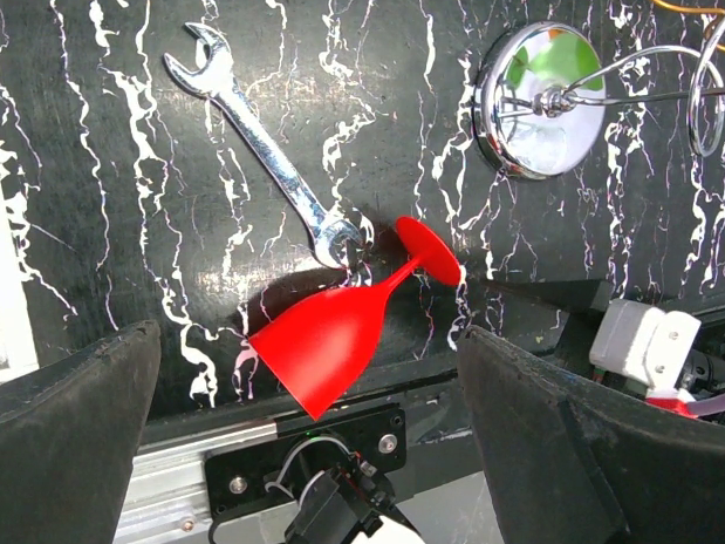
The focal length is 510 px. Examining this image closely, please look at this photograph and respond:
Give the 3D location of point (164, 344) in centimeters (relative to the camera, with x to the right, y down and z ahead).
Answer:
(-16.1, 5.9, 39.7)

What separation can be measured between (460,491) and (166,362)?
1.171ft

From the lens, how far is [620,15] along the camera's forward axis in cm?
53.4

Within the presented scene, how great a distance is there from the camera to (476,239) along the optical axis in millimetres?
510

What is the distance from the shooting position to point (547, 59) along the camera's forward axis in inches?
18.97

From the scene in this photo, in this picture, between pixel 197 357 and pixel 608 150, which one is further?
pixel 608 150

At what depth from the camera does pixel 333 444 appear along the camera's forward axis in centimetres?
46.2

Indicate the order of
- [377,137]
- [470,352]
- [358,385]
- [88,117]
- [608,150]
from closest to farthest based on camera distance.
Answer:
[470,352]
[88,117]
[377,137]
[358,385]
[608,150]

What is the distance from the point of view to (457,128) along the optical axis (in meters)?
0.476

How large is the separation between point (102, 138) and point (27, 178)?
0.192 ft

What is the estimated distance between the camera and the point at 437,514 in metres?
0.559

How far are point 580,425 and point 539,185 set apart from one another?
480 mm

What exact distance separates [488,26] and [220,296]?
0.340m

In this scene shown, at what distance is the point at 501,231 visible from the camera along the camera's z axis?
522 mm

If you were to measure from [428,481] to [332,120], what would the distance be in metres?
0.381

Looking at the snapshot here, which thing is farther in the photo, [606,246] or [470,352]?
[606,246]

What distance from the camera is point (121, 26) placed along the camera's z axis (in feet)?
1.118

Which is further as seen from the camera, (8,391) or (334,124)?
(334,124)

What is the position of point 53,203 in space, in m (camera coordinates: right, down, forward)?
(-0.222, -0.049, 0.343)

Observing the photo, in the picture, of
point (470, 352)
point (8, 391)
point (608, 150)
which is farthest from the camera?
point (608, 150)

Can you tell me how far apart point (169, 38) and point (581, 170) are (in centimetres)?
42.3

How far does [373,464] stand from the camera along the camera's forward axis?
0.504 meters

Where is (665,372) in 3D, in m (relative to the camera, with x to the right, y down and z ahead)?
(0.167, 0.056, 0.295)
